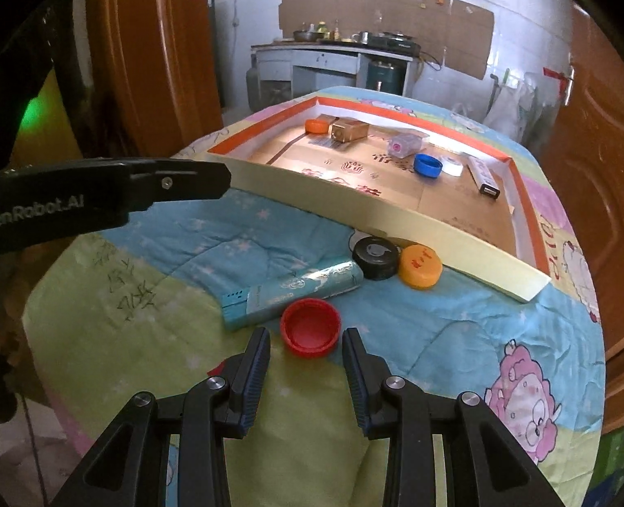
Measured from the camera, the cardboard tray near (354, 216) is 176 millimetres away.
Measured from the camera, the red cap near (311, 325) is 126 millimetres away.
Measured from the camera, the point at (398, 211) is 154 millimetres away.
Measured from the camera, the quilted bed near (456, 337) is 125 millimetres away.
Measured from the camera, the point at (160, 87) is 216 millimetres away.
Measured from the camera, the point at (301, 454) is 88 millimetres away.
